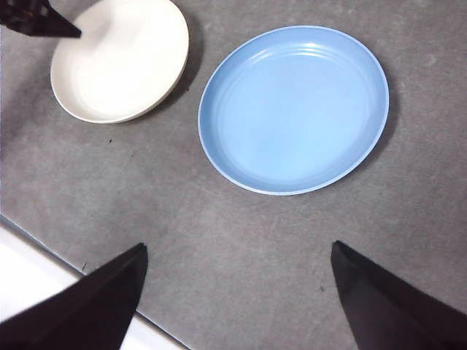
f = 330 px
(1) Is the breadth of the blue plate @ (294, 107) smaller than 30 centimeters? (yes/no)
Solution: Yes
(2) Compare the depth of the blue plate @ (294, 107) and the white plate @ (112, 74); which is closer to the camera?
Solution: The blue plate
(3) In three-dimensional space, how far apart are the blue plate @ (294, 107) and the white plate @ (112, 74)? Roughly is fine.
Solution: Roughly 0.26 meters
